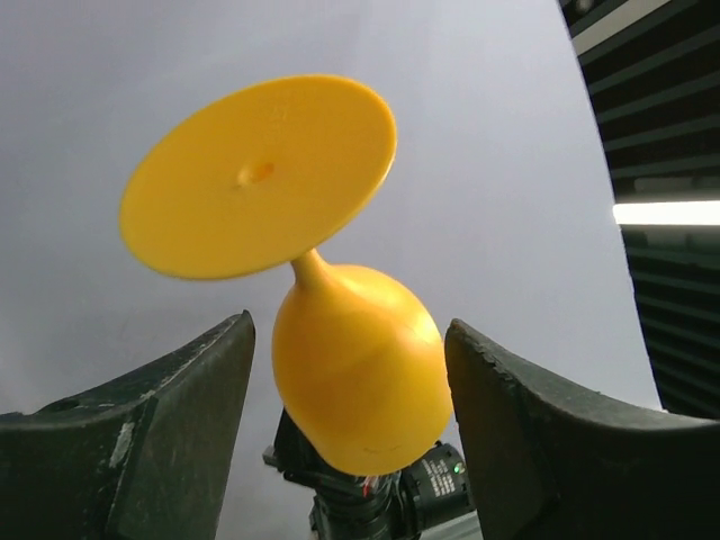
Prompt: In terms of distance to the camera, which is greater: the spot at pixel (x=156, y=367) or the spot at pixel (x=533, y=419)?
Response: The spot at pixel (x=156, y=367)

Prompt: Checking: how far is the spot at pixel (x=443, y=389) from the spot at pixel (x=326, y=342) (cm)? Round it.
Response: 6 centimeters

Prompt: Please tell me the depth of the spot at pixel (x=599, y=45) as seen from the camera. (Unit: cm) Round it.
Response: 220 centimeters

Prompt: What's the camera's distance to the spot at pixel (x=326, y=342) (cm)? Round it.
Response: 16 centimeters

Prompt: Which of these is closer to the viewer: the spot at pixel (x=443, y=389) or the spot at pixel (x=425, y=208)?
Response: The spot at pixel (x=443, y=389)

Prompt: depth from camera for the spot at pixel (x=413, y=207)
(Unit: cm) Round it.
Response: 64 centimeters

